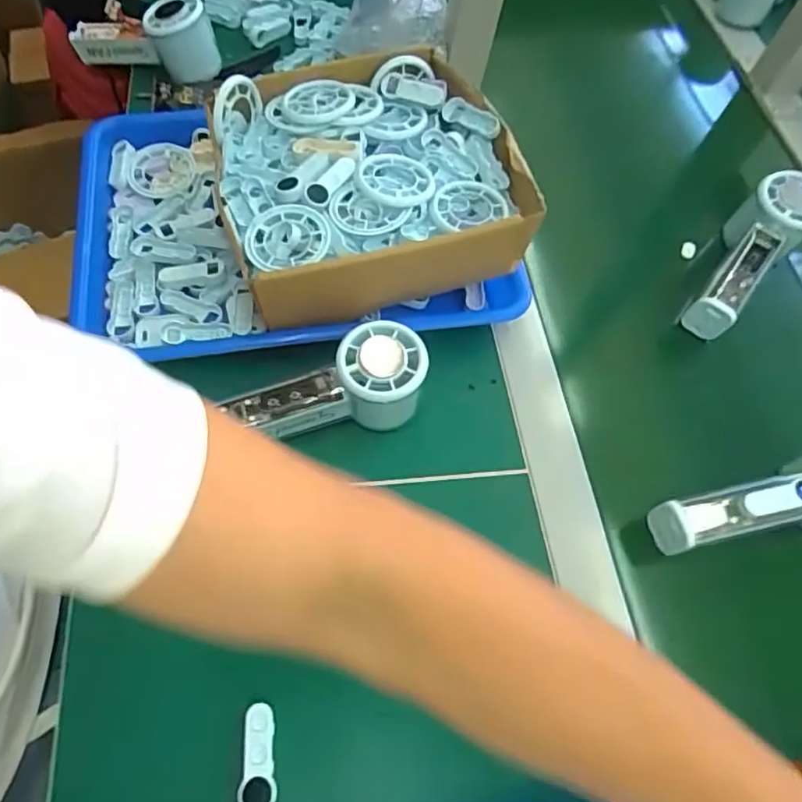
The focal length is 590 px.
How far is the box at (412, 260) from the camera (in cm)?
46.1
